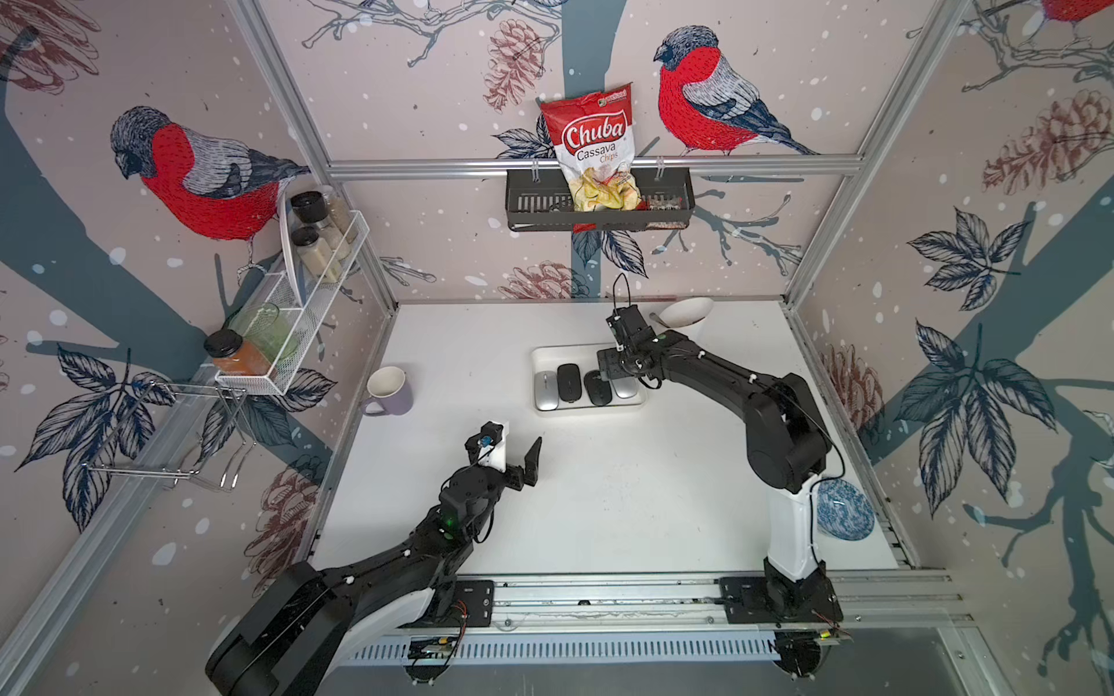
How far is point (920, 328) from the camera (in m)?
0.822
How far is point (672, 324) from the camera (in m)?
1.061
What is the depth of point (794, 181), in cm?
102.4
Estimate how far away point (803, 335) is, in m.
1.205
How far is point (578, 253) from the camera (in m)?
1.174
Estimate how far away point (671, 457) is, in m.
0.919
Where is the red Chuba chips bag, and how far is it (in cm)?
(601, 177), 86.7 cm
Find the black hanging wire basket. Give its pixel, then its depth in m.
(538, 200), 0.950 m
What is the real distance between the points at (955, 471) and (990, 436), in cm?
10.3
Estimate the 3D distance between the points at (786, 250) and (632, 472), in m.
0.768
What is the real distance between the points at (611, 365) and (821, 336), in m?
0.657
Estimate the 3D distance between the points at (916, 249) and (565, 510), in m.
0.862
